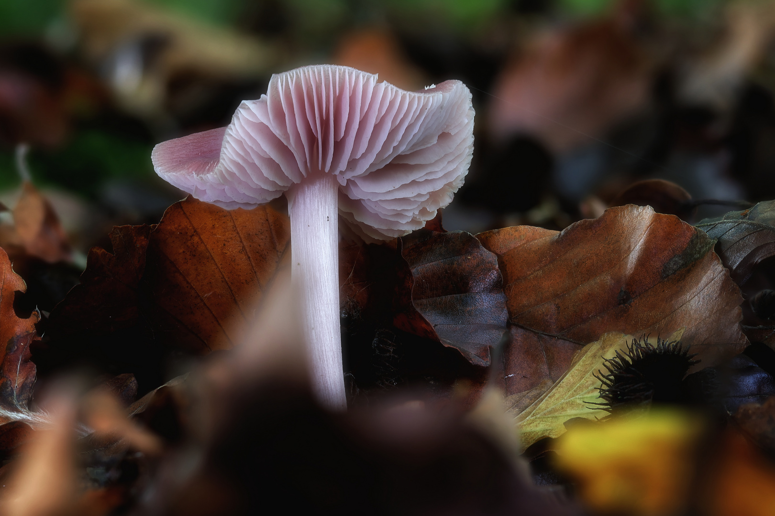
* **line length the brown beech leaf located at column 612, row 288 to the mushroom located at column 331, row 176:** 2 in
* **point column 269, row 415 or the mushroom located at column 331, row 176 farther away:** the mushroom located at column 331, row 176
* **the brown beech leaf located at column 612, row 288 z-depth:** 5 in
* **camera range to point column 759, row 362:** 5 in
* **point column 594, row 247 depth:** 5 in
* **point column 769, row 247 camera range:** 5 in
